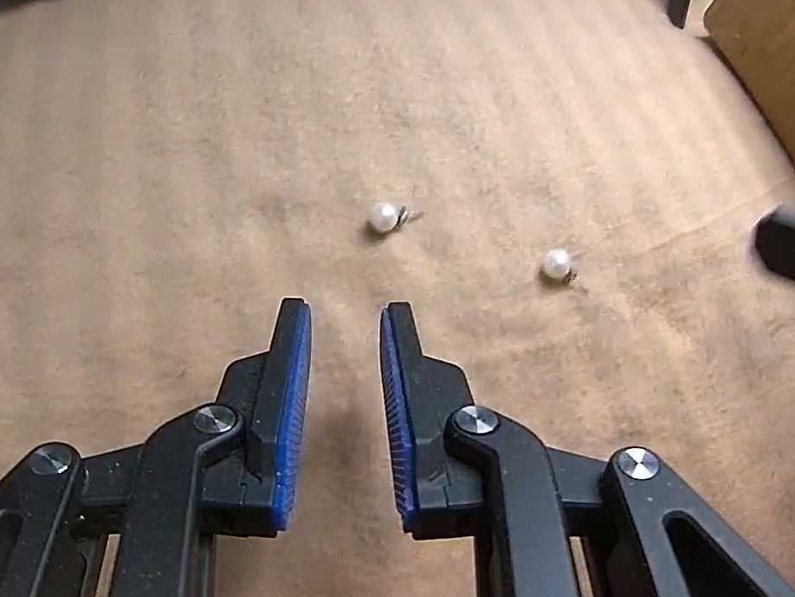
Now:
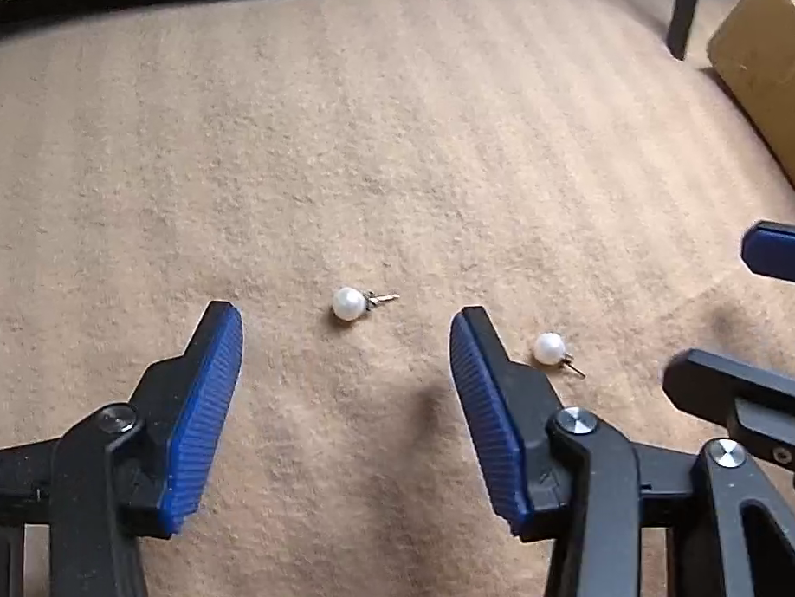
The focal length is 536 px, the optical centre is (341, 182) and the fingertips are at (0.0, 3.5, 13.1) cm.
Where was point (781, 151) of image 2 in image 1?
[771, 111]
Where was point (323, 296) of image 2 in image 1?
[361, 211]
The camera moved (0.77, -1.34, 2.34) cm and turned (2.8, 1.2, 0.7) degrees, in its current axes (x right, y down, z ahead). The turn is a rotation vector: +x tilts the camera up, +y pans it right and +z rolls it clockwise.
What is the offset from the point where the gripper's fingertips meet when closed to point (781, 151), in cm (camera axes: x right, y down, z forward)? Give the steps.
Match in image 1: (771, 111)
Lens distortion: noticeable, but triangulation still works here
Corrected for the turn = (771, 111) rotated by (-2.8, -1.2, -0.7) degrees = (750, 133)
Shift in x = 750 - 781 = -31 px
Pixels from centre = 750 - 341 = 409 px
Depth = (focal length · move right - pixels from centre · move ahead) / shift = (536 · 0.77 - 409 · 2.34) / (-31) = (412.72 - 957.06) / (-31) = -544.34 / (-31) = 17.6 cm
Right of the camera ≈ 19.4 cm
Down from the camera ≈ -1.4 cm
From the fingertips = (right, down, depth) - fingertips = (19.4, -1.4, 17.6) - (0.0, 3.5, 13.1) = (19.4, -4.9, 4.5) cm
Between the fingers? no
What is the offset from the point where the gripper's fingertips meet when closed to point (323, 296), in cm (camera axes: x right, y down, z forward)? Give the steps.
Match in image 1: (361, 211)
Lens distortion: small
Corrected for the turn = (361, 211) rotated by (-2.8, -1.2, -0.7) degrees = (350, 237)
Shift in y = 237 - 296 = -59 px
Pixels from centre = 237 - 182 = 55 px
Depth = (focal length · move down - pixels from centre · move ahead) / shift = (536 · (-1.34) - 55 · 2.34) / (-59) = (-718.24 - 128.7) / (-59) = -846.94 / (-59) = 14.4 cm
Right of the camera = (x - centre x) · depth / focal length = (323 - 341) · 14.4 / 536 = -0.5 cm
Down from the camera = (y - centre y) · depth / focal length = (296 - 182) · 14.4 / 536 = 3.1 cm
From the fingertips = (right, down, depth) - fingertips = (-0.5, 3.1, 14.4) - (0.0, 3.5, 13.1) = (-0.5, -0.4, 1.3) cm
Between the fingers? maybe
